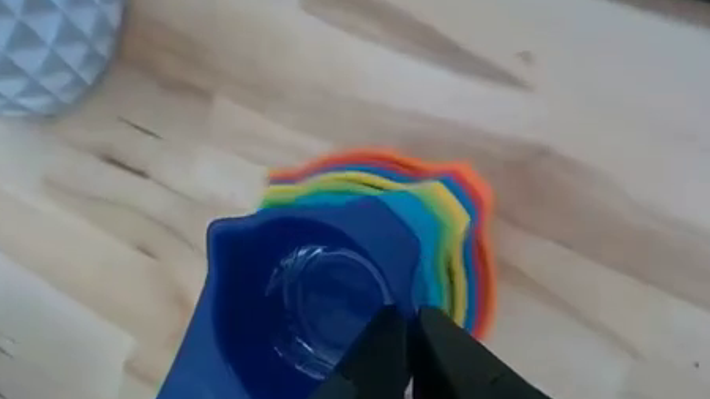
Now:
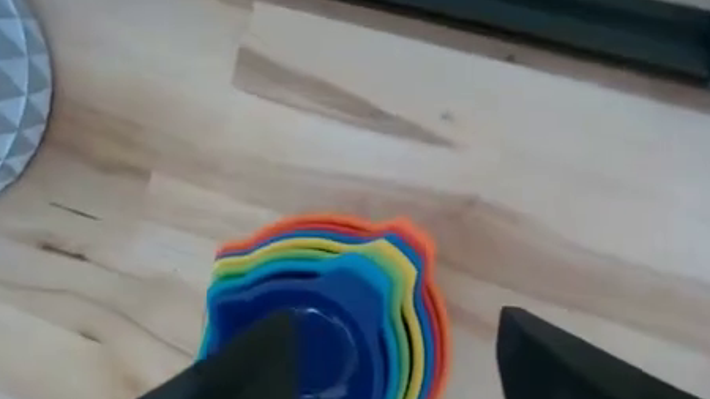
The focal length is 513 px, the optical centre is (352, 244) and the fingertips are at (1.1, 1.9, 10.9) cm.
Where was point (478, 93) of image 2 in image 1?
[565, 32]
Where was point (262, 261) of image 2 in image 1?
[307, 191]
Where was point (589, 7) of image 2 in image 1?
out of view
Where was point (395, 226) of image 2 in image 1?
[452, 169]
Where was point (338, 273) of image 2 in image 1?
[371, 210]
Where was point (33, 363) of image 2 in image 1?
[95, 271]
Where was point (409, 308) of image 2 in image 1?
[456, 256]
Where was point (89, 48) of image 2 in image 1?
out of view
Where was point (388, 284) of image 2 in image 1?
[435, 228]
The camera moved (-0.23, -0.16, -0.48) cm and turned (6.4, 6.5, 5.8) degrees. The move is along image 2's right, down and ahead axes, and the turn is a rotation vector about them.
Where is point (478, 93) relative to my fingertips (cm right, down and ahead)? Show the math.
In image 1: (565, 32)
Lens distortion: small
With the camera's turn undone = (565, 32) rotated by (-6.4, -6.5, -5.8) degrees = (475, 87)
Parallax in y = 87 − 93 = -6 px, too small to triangulate
Estimated depth ≈ 21.4 cm
Right of the camera = (x − centre x) × depth ÷ focal length = (478 − 352) × 21.4 ÷ 513 = 5.3 cm
Down from the camera = (y − centre y) × depth ÷ focal length = (93 − 244) × 21.4 ÷ 513 = -6.3 cm
From the fingertips = (right, down, depth) − fingertips = (5.3, -6.3, 21.4) − (1.1, 1.9, 10.9) = (4.2, -8.2, 10.5) cm
Between the fingers? no
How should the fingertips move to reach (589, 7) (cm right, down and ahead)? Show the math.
In image 1: out of view, so can't triangulate
Estimated depth ≈ 18.9 cm
Right of the camera ≈ 8.8 cm
Down from the camera ≈ -8.9 cm
From the fingertips = (right, down, depth) − fingertips = (8.8, -8.9, 18.9) − (1.1, 1.9, 10.9) = (7.7, -10.8, 8.0) cm
Between the fingers? no
